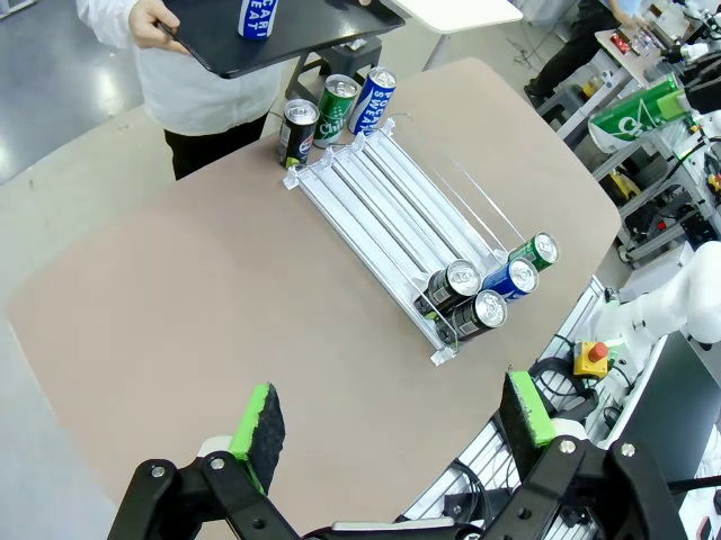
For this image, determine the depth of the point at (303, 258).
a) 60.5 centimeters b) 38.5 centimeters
a) 60.5 centimeters
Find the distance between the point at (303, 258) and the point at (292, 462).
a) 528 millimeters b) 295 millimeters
b) 295 millimeters
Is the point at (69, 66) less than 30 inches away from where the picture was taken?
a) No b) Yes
a) No
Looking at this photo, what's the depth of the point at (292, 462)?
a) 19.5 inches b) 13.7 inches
a) 19.5 inches
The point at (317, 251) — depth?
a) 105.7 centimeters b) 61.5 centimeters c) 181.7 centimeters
b) 61.5 centimeters
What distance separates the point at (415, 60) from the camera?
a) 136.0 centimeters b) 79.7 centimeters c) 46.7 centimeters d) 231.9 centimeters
d) 231.9 centimeters
